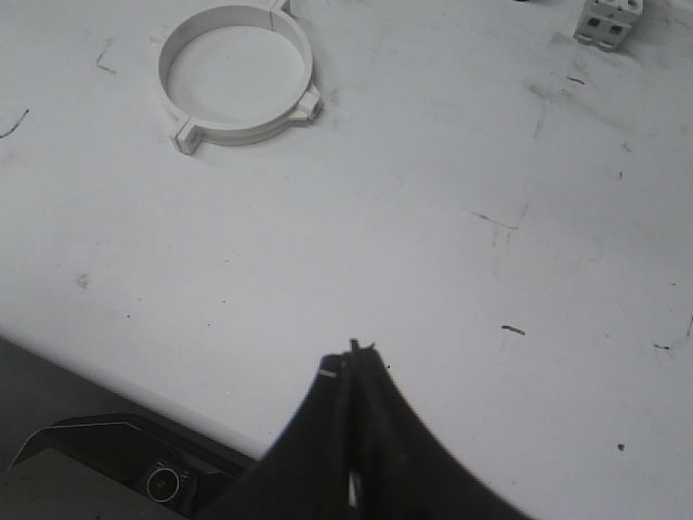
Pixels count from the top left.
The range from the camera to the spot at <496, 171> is 40 cm.
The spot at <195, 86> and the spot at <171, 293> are 17 cm apart.
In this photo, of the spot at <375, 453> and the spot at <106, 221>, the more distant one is the spot at <106, 221>.
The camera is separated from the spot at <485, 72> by 43 cm.
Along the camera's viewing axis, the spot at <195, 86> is 42 cm out.
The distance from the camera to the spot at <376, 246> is 38 cm.
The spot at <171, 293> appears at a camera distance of 36 cm.
